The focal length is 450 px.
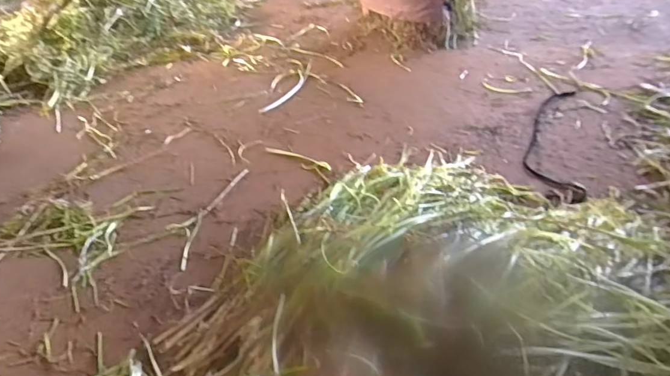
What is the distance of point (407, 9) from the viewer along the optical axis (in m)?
1.69

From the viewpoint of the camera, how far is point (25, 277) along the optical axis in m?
0.93

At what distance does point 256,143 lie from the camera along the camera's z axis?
1.26m

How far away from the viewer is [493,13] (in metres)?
1.95

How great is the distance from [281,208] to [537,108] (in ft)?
2.65

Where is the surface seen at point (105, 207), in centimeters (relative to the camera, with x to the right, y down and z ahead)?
(-54.7, 4.6, 108.2)

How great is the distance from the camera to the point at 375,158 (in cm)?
114.7

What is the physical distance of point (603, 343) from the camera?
66.7cm

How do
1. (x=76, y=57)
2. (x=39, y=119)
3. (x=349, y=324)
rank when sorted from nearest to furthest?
1. (x=349, y=324)
2. (x=39, y=119)
3. (x=76, y=57)

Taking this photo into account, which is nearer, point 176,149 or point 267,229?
point 267,229

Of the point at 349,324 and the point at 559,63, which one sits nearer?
the point at 349,324

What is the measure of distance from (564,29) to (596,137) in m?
0.76

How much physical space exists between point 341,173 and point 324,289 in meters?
0.45

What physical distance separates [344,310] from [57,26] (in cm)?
186.1

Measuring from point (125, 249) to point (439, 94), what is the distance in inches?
39.56

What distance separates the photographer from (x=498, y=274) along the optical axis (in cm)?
72.3

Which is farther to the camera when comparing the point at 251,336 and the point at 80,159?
the point at 80,159

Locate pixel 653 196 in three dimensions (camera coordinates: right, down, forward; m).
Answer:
(0.702, 0.019, 1.005)

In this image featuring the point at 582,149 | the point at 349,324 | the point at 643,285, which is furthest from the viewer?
the point at 582,149

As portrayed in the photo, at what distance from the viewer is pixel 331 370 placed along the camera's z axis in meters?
0.62

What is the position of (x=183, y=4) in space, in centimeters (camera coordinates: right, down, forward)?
(-71.0, -86.0, 212.9)

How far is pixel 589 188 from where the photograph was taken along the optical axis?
1.04 meters

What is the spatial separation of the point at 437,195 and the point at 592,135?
1.974 ft
